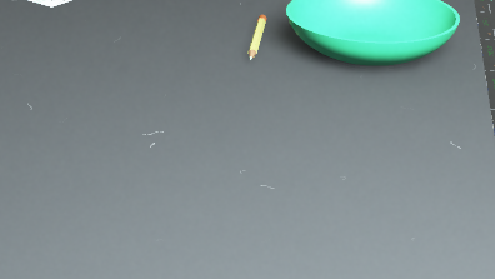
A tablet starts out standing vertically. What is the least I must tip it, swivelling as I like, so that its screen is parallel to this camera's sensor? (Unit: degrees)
27°.
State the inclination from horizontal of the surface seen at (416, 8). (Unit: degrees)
58°.
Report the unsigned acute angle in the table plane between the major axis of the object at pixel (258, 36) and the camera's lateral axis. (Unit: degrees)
83°.
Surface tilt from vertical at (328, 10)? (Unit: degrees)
42°.
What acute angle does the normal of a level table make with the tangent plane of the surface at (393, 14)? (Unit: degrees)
47°.
